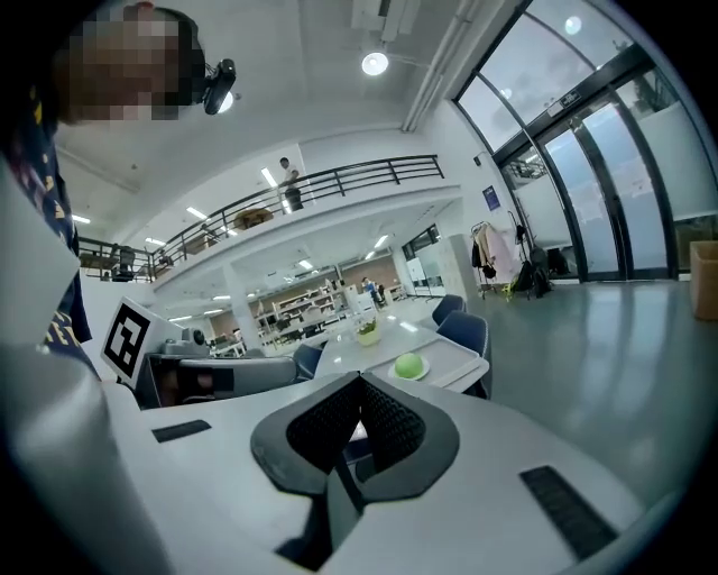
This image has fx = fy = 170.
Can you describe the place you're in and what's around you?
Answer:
I'm in a bright, open indoor space with white walls, an upper level overlooking the floor, and tall glass doors on the right. In front of my gripper is a table with blue chairs around it, and further back there are shelves and people. Someone with a blurred face is close by on the left.
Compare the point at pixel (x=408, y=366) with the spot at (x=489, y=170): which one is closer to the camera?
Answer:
the point at pixel (x=408, y=366)
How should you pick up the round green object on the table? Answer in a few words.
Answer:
Grip gently around its sides.
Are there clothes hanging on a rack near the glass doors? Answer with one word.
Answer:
Yes
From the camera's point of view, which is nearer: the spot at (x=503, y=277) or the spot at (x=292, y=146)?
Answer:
the spot at (x=503, y=277)
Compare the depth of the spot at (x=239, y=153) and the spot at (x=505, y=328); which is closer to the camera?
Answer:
the spot at (x=505, y=328)
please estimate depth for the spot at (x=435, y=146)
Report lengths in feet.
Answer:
around 11.1 feet
